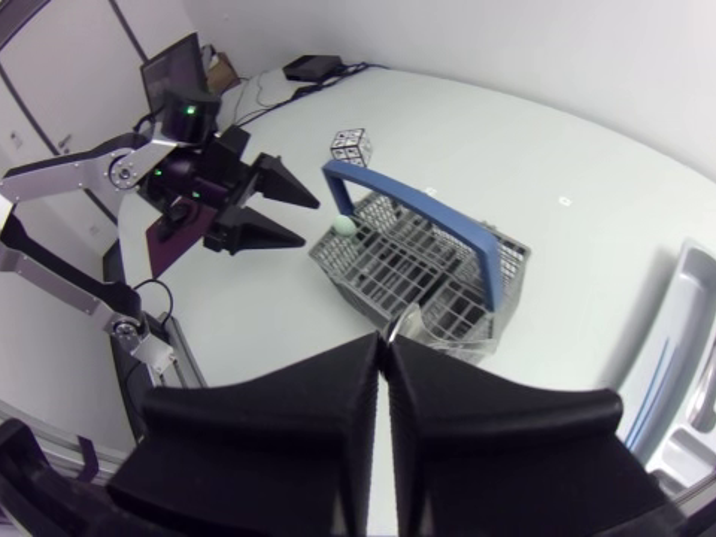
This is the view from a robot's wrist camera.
Of point (451,12) and point (563,69), the one nearer the lens is point (563,69).
The depth gap between point (190,167) and the farther point (667,133) is 0.085 metres.
Measured from the camera, point (579,175) is 0.487 metres away.
Point (563,69) lies at a distance from point (527,257) of about 0.519 metres.
The nearer to the camera, of point (143,354) and point (527,257), is point (527,257).
From point (667,133) to point (579,175) it is 0.249 metres.
